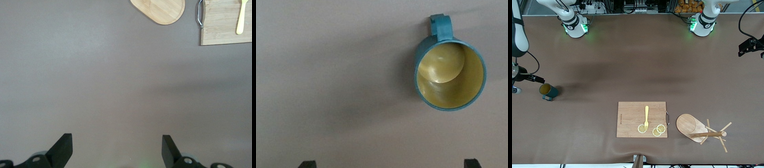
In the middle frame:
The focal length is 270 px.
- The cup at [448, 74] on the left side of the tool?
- No.
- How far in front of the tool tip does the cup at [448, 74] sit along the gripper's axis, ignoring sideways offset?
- ~23.1 centimeters.
